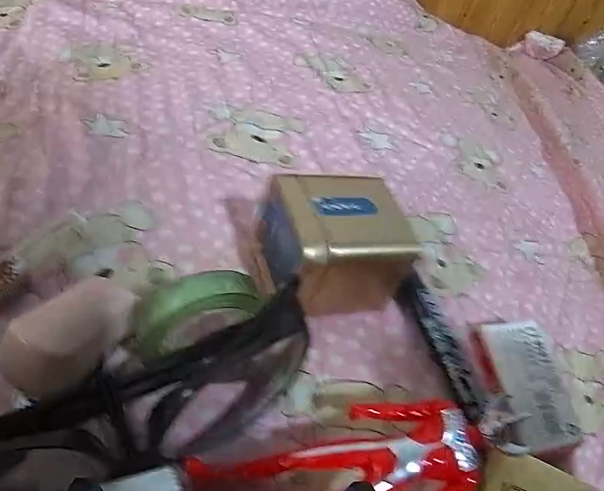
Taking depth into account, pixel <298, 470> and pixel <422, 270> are 5.1 inches apart.
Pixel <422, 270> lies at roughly 9.6 inches from the camera.
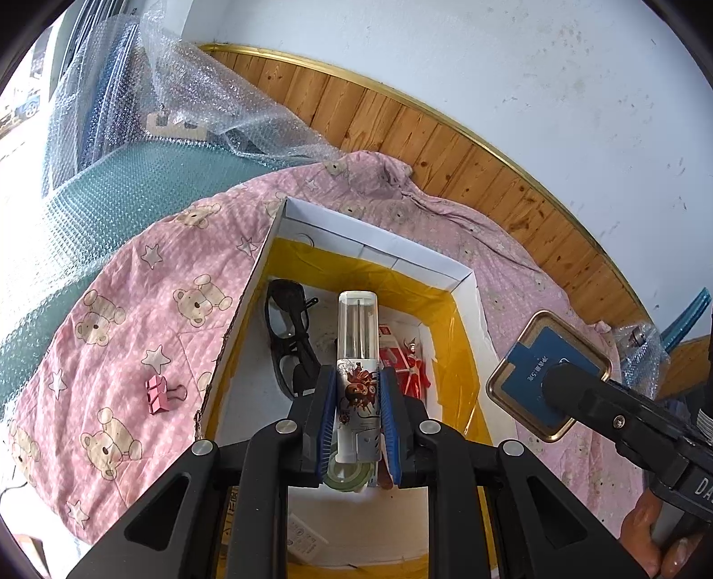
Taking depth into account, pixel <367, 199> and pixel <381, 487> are 19.5 inches apart.
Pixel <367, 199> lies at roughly 21.2 inches from the camera.
